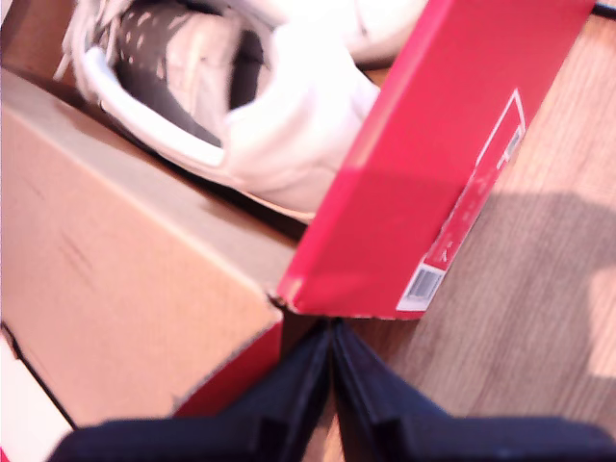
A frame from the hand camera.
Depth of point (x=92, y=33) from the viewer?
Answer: 198 millimetres
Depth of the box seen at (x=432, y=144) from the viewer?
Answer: 124 millimetres
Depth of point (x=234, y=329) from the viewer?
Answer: 117 millimetres
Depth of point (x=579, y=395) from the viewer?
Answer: 163 millimetres
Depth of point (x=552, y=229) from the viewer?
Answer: 178 millimetres
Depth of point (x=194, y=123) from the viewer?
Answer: 229 millimetres
